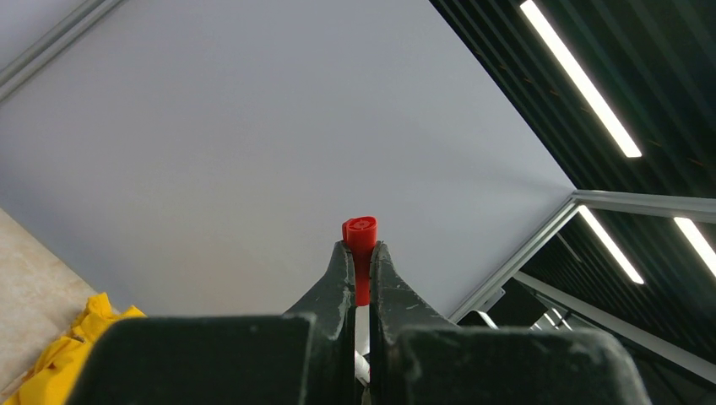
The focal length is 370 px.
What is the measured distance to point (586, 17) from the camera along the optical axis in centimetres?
189.3

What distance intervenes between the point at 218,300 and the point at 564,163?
291.2 cm

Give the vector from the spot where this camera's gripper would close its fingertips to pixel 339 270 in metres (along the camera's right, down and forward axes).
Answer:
(-0.008, 0.003, -0.032)

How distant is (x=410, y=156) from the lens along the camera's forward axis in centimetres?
84.9

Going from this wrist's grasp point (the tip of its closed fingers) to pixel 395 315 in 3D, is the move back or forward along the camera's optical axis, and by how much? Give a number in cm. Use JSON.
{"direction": "back", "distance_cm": 6.6}

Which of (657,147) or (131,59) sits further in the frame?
(657,147)

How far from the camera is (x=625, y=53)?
1861mm

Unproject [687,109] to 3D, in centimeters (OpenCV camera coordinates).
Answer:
(162.0, -46.7, 180.3)

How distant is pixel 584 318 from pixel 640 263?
137.0 cm

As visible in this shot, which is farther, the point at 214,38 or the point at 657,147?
the point at 657,147

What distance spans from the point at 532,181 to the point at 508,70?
6.794ft

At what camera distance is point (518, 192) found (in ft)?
2.945

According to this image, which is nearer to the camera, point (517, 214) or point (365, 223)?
point (365, 223)

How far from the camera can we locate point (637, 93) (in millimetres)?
1967

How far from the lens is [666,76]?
5.830ft

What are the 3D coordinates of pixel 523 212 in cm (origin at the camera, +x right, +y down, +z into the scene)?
(39.9, 2.4, 90.6)

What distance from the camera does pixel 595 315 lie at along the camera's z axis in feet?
13.600

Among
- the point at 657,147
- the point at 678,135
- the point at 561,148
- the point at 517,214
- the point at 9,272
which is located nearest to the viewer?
the point at 9,272

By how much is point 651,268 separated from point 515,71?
6.894 ft

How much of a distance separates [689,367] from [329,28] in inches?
166.23

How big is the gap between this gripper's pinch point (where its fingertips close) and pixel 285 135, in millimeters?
696

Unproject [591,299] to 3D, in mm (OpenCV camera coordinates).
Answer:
(2609, 1107, 4141)

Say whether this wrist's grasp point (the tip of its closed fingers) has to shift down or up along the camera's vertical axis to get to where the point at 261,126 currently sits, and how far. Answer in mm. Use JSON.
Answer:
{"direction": "up", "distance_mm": 186}

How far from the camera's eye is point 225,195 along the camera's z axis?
79.5cm

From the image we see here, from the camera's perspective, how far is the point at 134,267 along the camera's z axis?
2.556 feet

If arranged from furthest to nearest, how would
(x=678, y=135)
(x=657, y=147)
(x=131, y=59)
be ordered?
(x=657, y=147) → (x=678, y=135) → (x=131, y=59)

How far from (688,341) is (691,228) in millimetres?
1635
